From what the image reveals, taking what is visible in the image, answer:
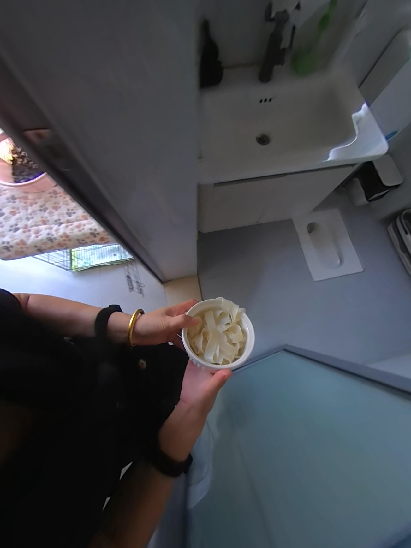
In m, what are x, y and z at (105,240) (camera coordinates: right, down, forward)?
(-0.497, -0.168, 0.910)

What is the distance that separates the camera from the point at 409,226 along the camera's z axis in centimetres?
140.9

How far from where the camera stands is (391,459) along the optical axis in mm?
466

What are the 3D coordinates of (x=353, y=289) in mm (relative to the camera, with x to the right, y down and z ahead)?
(1126, 121, 1388)

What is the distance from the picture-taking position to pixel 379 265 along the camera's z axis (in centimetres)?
152.7

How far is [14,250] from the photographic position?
33.50 inches

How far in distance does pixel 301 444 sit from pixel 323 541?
22.3 cm

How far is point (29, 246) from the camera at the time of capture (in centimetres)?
85.5

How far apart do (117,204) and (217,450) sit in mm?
1011

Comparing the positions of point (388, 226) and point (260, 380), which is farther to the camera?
point (388, 226)

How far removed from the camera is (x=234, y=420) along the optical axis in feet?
2.66

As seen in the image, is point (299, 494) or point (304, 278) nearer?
point (299, 494)

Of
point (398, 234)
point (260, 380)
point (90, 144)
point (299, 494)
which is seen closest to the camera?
point (90, 144)

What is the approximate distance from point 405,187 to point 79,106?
6.694 feet

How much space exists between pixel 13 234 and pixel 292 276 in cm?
170.9

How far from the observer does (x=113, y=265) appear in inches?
53.16

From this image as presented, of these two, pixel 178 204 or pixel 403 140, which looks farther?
pixel 403 140

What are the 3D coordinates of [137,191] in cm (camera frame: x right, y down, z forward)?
(-22.9, -27.6, 61.2)

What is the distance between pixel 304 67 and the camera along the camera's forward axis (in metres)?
0.72

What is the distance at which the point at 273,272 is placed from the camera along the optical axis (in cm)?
143.9

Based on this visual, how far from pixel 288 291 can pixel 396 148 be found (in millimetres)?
1227

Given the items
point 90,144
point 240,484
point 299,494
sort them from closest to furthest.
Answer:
point 90,144
point 299,494
point 240,484

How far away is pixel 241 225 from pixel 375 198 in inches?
52.84
